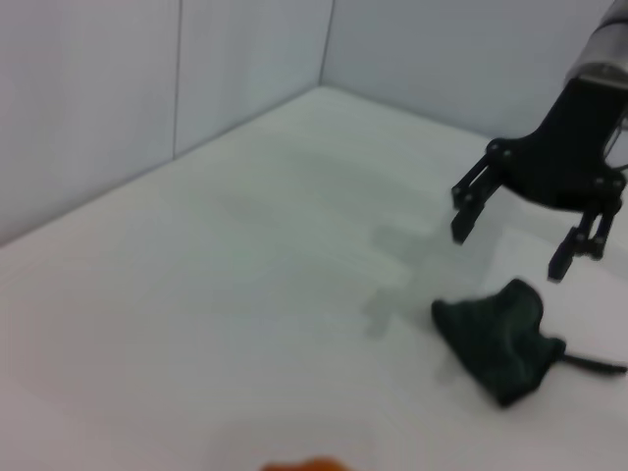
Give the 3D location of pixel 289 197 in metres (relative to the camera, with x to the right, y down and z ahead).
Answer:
(-0.019, -0.043, 0.637)

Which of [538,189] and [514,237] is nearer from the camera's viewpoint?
[538,189]

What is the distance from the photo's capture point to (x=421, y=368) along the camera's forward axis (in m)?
0.455

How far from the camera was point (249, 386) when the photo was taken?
40.9 cm

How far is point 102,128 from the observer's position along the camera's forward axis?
54.7 centimetres

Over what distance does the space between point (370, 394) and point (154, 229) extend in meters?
0.250

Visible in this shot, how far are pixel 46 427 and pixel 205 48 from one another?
16.69 inches

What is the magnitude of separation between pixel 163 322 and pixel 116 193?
19.0 centimetres

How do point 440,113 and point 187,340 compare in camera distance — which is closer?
point 187,340

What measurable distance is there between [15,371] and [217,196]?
0.276 metres

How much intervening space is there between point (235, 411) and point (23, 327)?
0.160 meters

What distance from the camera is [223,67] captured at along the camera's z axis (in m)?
0.682

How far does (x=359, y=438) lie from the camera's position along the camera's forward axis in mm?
390

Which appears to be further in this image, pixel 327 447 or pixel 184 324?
pixel 184 324

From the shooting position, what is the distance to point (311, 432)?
0.387 metres

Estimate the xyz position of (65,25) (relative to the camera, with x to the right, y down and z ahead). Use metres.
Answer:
(-0.187, -0.164, 0.465)

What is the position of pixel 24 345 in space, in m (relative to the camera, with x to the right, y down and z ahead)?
(-0.190, 0.072, 0.404)

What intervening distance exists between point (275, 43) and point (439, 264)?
37.6 cm

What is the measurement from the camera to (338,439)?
38.6 centimetres

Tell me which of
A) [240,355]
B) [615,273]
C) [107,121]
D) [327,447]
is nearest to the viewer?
[327,447]

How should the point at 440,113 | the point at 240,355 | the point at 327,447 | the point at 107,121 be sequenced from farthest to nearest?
the point at 440,113
the point at 107,121
the point at 240,355
the point at 327,447

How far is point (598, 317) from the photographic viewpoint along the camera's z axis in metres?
0.556

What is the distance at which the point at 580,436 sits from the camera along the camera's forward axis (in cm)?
42.8
